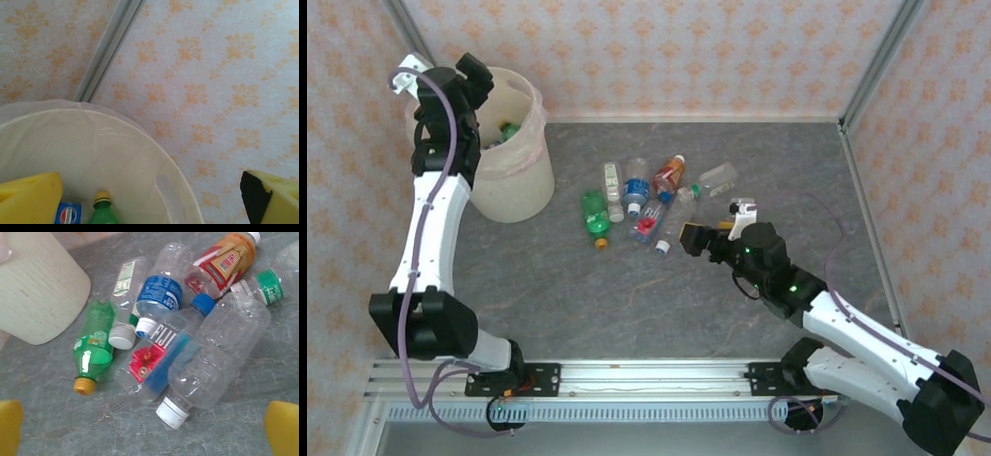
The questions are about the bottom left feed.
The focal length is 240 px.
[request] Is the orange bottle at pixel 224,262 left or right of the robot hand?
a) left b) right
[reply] b
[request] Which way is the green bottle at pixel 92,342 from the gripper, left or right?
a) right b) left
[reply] b
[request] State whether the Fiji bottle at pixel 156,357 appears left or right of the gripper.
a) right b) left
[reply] a
